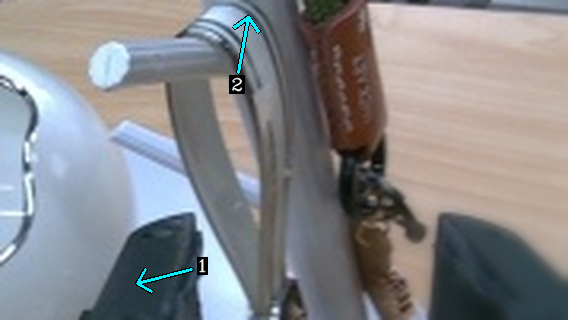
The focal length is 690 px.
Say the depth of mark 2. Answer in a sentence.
The distance between the lens and mark 2 is 13.8 cm.
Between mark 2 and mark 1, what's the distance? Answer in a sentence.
The distance of mark 2 from mark 1 is about 7.1 cm.
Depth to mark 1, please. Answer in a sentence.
The depth at mark 1 is 8.3 cm.
